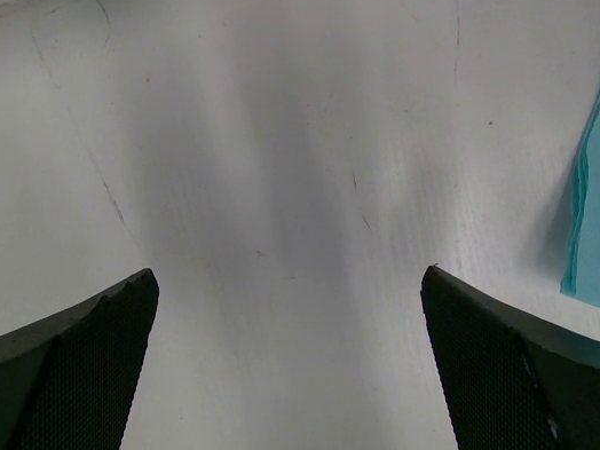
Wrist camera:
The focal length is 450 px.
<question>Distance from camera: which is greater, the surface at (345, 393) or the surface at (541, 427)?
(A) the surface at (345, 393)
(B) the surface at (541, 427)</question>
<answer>A</answer>
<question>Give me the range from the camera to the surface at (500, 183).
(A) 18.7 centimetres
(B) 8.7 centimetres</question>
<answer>A</answer>
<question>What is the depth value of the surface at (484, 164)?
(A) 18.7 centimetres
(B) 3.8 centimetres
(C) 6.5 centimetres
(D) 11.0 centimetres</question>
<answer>A</answer>
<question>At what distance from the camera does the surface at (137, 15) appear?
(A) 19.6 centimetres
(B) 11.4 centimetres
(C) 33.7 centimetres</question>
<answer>A</answer>
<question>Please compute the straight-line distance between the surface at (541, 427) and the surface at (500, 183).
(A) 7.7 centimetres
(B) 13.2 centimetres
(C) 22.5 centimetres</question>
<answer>B</answer>
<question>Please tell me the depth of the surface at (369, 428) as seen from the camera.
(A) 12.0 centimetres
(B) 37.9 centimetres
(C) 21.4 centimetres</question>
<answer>C</answer>
